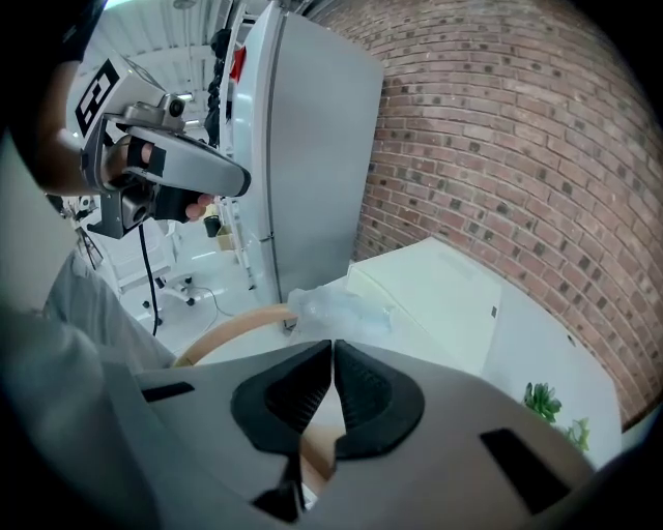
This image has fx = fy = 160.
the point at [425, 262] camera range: 30.4 cm
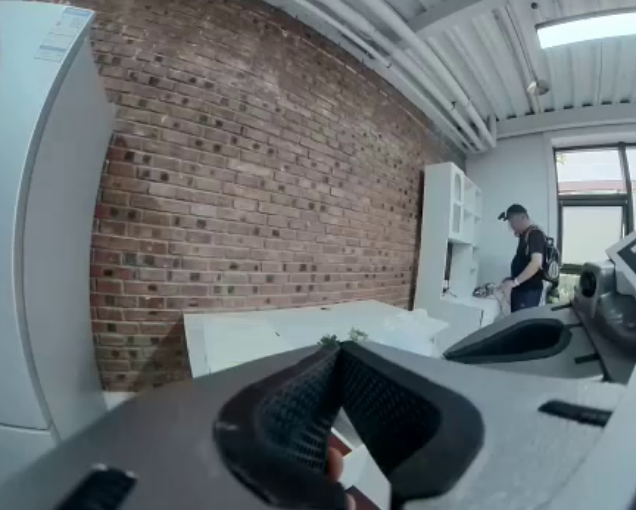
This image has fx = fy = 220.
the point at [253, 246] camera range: 111.8 cm
